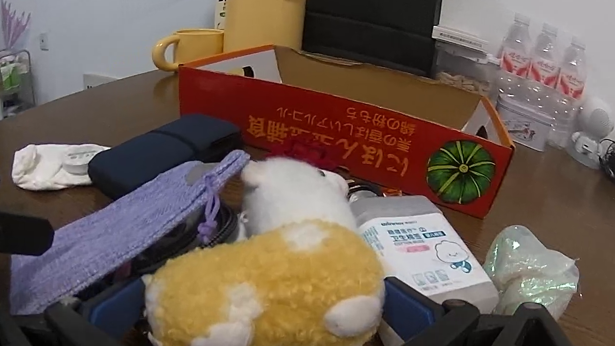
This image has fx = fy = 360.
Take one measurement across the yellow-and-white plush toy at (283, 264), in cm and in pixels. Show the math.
Physical size ~ 8.6 cm
Edges: (146, 275), (380, 257)
Apparent size = sqrt((380 - 146)**2 + (275 - 257)**2) = 235 px
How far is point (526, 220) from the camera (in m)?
0.28
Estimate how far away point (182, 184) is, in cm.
20.1
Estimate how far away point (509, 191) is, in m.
0.33
